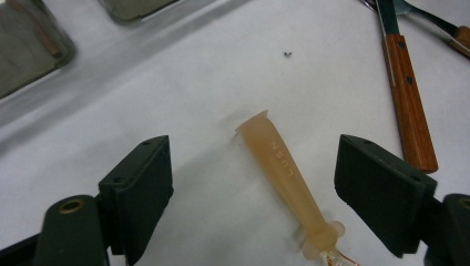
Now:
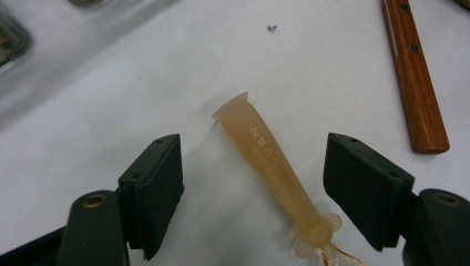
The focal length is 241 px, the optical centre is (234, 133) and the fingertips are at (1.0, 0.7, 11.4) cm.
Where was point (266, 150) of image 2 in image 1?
[283, 161]
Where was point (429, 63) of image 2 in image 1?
[421, 94]
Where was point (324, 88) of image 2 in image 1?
[331, 109]
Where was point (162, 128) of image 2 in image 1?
[188, 136]
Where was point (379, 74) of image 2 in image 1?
[379, 101]
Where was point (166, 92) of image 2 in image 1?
[193, 105]
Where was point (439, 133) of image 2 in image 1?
[429, 155]
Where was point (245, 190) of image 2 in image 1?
[259, 196]
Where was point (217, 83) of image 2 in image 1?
[239, 100]
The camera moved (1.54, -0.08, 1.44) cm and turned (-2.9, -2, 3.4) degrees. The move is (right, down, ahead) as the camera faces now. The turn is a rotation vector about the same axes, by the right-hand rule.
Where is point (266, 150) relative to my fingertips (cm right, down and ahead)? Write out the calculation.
In image 1: (283, 161)
Lens distortion: small
Without the rotation = (283, 161) rotated by (2.9, 2, -3.4) degrees = (293, 146)
Parallax in x = 293 - 266 = 27 px
Pixels from centre = 293 - 234 = 59 px
Depth = (focal length × move right - pixels from centre × move ahead) / parallax = (241 × 1.54 - 59 × 1.44) / 27 = (371.14 - 84.96) / 27 = 286.18 / 27 = 10.6 cm
Right of the camera = (x - centre x) × depth / focal length = (266 - 234) × 10.6 / 241 = 1.4 cm
Down from the camera = (y - centre y) × depth / focal length = (150 - 133) × 10.6 / 241 = 0.7 cm
From the fingertips = (right, down, depth) - fingertips = (1.4, 0.7, 10.6) - (1.0, 0.7, 11.4) = (0.4, 0.0, -0.8) cm
Between the fingers? yes
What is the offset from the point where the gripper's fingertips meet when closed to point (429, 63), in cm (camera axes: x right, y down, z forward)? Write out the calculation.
In image 1: (421, 94)
Lens distortion: small
Without the rotation = (421, 94) rotated by (2.9, 2, -3.4) degrees = (434, 68)
Parallax in x = 434 - 429 = 5 px, too small to triangulate
Estimated depth ≈ 15.2 cm
Right of the camera = (x - centre x) × depth / focal length = (429 - 234) × 15.2 / 241 = 12.3 cm
Down from the camera = (y - centre y) × depth / focal length = (63 - 133) × 15.2 / 241 = -4.4 cm
From the fingertips = (right, down, depth) - fingertips = (12.3, -4.4, 15.2) - (1.0, 0.7, 11.4) = (11.3, -5.1, 3.8) cm
Between the fingers? no
